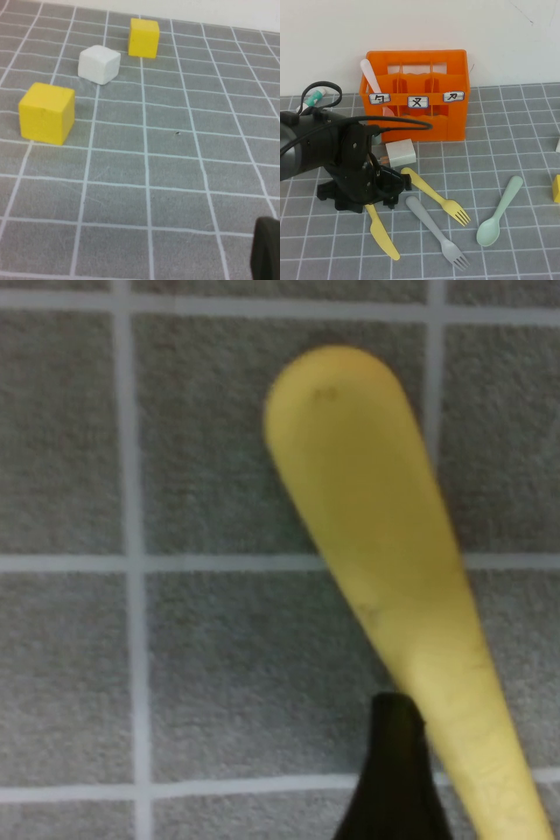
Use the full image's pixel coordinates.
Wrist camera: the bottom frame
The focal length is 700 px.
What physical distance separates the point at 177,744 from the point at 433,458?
7.1 centimetres

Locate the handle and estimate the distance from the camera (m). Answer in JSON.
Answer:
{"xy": [395, 550], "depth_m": 0.118}

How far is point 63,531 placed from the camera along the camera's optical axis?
0.412 feet

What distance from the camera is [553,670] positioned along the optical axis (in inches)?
5.40

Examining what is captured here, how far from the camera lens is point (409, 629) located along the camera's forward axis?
12.1cm

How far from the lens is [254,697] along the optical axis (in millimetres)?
134

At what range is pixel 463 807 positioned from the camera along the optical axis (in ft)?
0.441

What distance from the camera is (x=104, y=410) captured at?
12.3 centimetres

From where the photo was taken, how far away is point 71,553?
0.415ft

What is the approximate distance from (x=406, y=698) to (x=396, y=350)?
6.1 cm

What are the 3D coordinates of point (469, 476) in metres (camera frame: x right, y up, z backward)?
(0.035, 0.015, -0.129)

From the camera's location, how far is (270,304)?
0.123 meters

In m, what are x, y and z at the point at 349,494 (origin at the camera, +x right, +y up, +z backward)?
(0.011, 0.011, -0.116)

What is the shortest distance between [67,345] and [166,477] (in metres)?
0.027

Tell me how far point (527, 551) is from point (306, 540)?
0.139 ft
